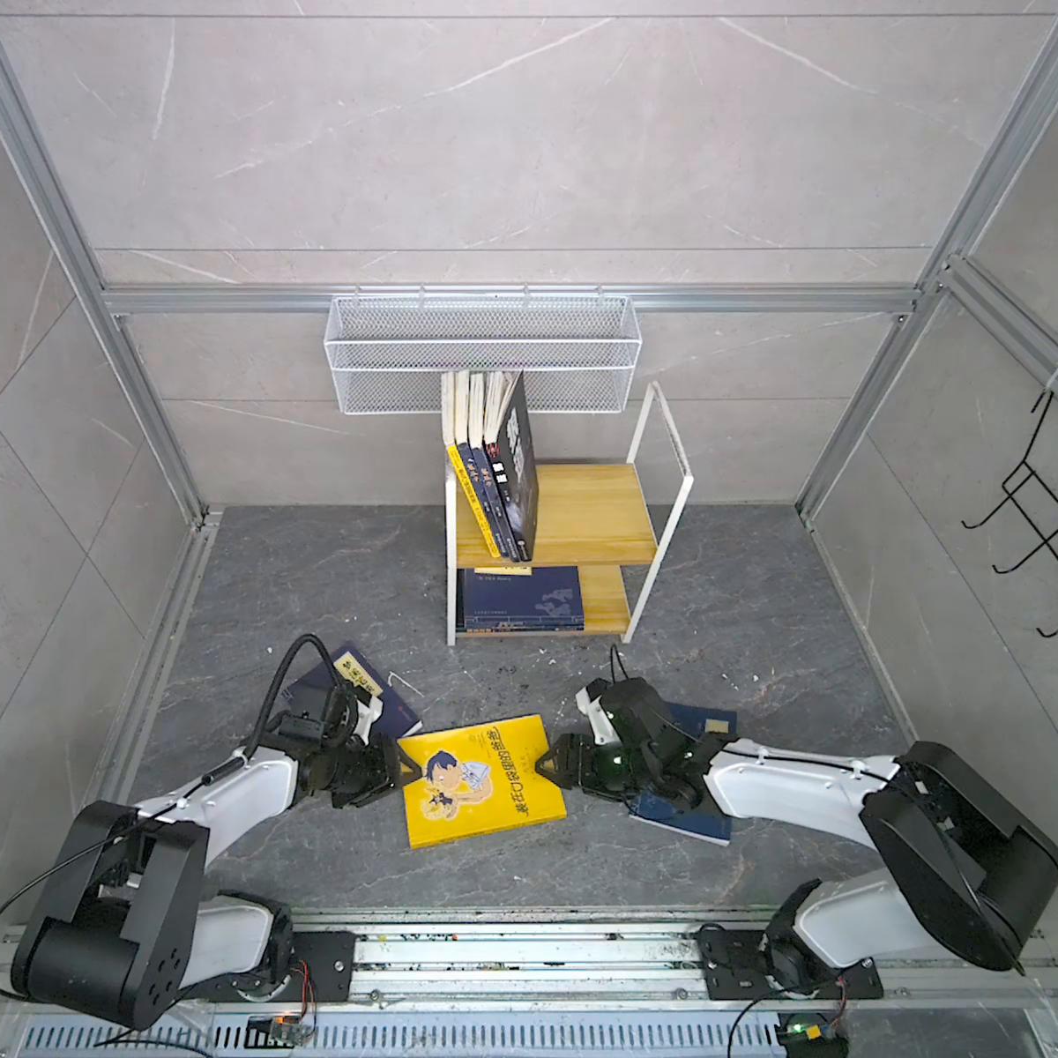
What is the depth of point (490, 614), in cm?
99.7
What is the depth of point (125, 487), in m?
1.032
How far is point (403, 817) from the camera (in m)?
0.853
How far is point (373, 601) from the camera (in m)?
1.097
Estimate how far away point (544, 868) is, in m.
0.825
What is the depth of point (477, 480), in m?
0.773
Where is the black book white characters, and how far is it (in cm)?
(510, 450), 80.2 cm
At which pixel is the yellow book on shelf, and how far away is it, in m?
(448, 384), 0.802 m
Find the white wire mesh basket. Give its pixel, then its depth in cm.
(592, 348), 92.5 cm
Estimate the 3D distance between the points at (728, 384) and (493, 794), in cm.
75.8
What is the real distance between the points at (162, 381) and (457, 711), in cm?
72.9
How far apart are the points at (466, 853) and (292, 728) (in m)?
0.294
